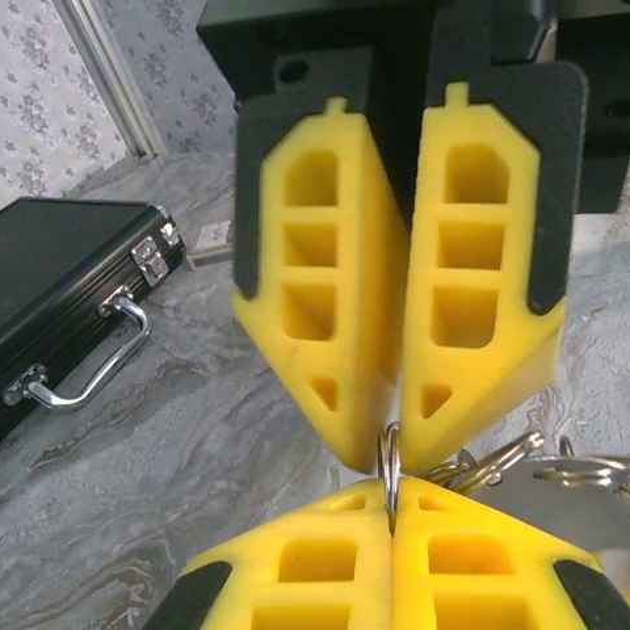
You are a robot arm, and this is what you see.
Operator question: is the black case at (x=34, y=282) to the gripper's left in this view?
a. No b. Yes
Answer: b.
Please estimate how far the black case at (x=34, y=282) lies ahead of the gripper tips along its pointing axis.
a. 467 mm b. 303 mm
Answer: b.
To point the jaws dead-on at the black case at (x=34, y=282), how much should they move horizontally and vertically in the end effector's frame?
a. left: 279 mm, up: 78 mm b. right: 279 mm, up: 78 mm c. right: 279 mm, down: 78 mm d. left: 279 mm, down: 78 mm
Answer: d.
